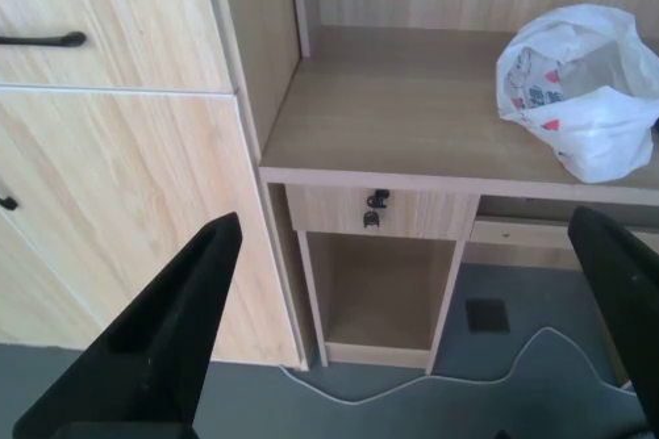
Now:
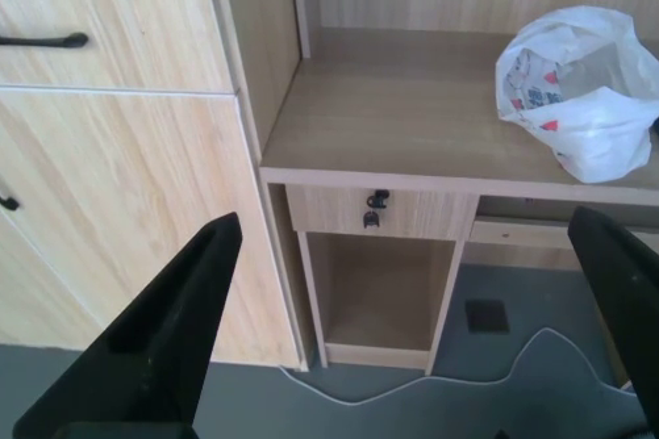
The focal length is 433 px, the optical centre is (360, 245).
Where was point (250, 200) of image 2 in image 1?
[250, 200]
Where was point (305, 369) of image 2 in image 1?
[306, 369]
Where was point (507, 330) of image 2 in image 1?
[507, 330]
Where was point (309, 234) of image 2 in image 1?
[309, 234]
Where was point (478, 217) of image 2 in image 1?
[478, 217]
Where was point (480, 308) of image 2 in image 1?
[481, 307]
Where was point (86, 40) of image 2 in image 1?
[83, 39]
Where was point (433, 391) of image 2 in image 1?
[433, 390]
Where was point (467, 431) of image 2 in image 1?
[468, 431]
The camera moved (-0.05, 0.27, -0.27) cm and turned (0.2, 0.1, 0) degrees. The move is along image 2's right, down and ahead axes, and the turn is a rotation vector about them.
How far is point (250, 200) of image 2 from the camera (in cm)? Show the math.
Match in image 1: (250, 200)
Lens distortion: small
Corrected for the turn = (250, 200) rotated by (-0.2, -0.1, 0) degrees = (249, 202)
Disparity in y = 202 - 200 = 2 px, too small to triangulate
Estimated depth ~ 66.0 cm
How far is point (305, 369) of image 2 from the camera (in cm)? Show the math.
Match in image 1: (306, 369)
Lens distortion: small
Corrected for the turn = (306, 369) rotated by (-0.2, -0.1, 0) degrees = (305, 371)
Disparity in y = 371 - 369 = 2 px, too small to triangulate
Estimated depth ~ 108.4 cm
